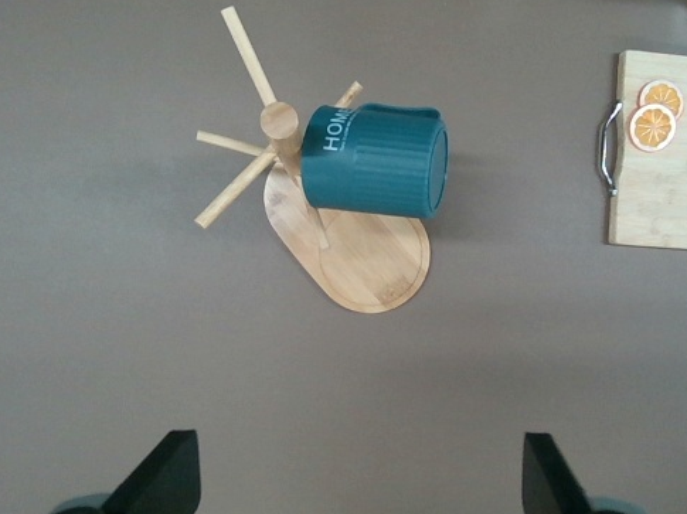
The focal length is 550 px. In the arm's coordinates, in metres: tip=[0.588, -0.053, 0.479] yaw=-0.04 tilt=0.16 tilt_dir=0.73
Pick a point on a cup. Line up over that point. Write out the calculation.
Cup: at (373, 162)
Spot straight below the gripper: (339, 322)
Error right in the picture ≈ 0.024 m
Error up in the picture ≈ 0.137 m
Picture right, in the arm's axes = (cos(yaw), sin(yaw)) = (cos(-0.04), sin(-0.04)) = (0.999, -0.040)
Picture up, in the arm's axes = (-sin(yaw), cos(yaw)) = (0.040, 0.999)
Move = error right * picture right + error up * picture up = 0.024 * (0.999, -0.040) + 0.137 * (0.040, 0.999) = (0.029, 0.136) m
Goal = tip + move = (0.588, -0.053) + (0.029, 0.136) = (0.617, 0.083) m
Distance to move = sqrt(0.029^2 + 0.136^2) = 0.139 m
Lined up to begin with (within 0.02 m)? 0.139 >= 0.02, so no
